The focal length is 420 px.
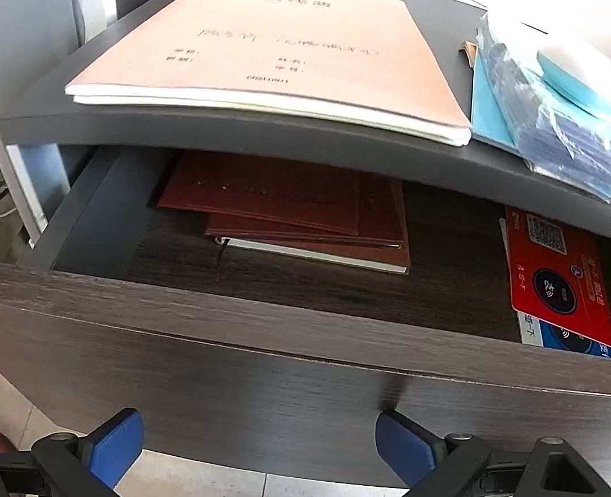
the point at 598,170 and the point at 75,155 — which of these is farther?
the point at 75,155

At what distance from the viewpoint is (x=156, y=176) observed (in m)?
0.292

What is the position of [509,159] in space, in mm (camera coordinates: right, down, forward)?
(97, -45, 179)

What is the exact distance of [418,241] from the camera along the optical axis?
0.990 ft

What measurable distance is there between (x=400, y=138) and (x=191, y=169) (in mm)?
189

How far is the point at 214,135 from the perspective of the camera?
175mm

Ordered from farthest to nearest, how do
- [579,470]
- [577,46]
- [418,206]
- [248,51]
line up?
[418,206], [248,51], [577,46], [579,470]

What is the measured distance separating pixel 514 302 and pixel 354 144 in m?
0.186

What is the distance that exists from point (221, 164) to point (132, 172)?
78mm

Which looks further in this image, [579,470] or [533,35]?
[533,35]

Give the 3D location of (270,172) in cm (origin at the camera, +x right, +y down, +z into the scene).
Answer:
(-2.5, -5.8, 31.4)

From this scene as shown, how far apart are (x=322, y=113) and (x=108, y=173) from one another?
5.26 inches

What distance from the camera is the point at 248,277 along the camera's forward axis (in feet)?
0.852

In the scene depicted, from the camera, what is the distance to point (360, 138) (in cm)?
17.0

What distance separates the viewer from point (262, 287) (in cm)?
25.6

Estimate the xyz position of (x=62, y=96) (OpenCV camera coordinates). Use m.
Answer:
(-0.122, -0.083, 0.181)

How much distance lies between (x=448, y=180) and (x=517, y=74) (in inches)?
3.05

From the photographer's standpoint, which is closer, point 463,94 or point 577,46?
point 577,46

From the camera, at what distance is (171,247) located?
272mm

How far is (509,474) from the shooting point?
0.081 metres

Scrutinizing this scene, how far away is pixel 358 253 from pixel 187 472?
1.620ft

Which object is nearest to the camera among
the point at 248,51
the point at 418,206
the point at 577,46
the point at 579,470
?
the point at 579,470

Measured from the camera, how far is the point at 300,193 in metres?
0.302
